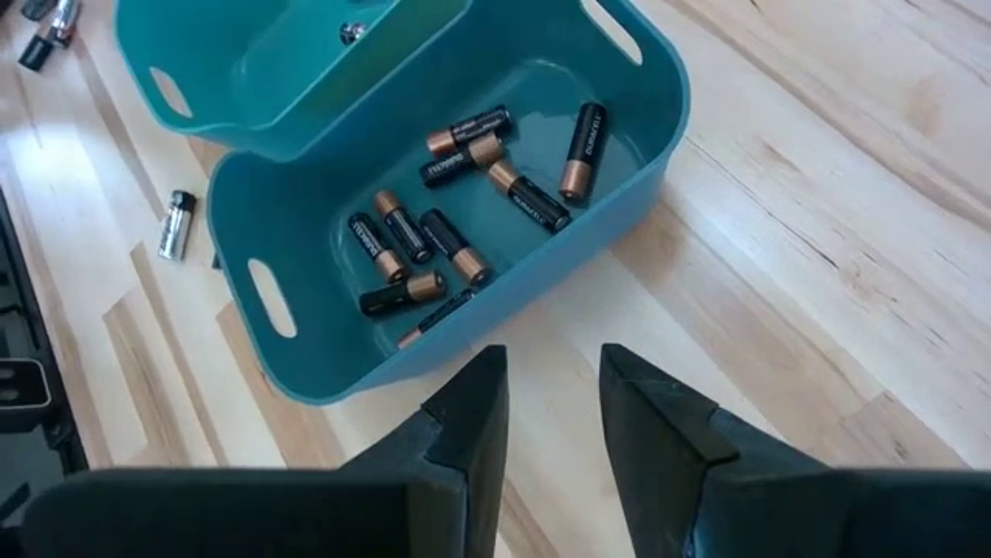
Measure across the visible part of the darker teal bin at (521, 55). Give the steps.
Physical size ≈ 20.6 cm
Edges: (244, 317), (671, 47)
Size in pixels = √((671 - 244)² + (317 - 47)²) = 505 px
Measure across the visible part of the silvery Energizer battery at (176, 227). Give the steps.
Physical size ≈ 4.8 cm
Edges: (169, 259), (184, 193)
Size in pixels = √((184 - 169)² + (259 - 193)²) = 68 px
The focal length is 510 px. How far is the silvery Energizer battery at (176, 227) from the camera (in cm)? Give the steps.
Depth = focal length · physical size / size in pixels = 510 · 4.8 / 68 = 36.0 cm
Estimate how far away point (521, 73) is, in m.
0.284
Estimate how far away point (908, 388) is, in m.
0.199
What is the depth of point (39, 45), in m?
0.469
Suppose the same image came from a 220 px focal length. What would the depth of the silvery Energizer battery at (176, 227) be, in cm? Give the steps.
Depth = focal length · physical size / size in pixels = 220 · 4.8 / 68 = 15.5 cm
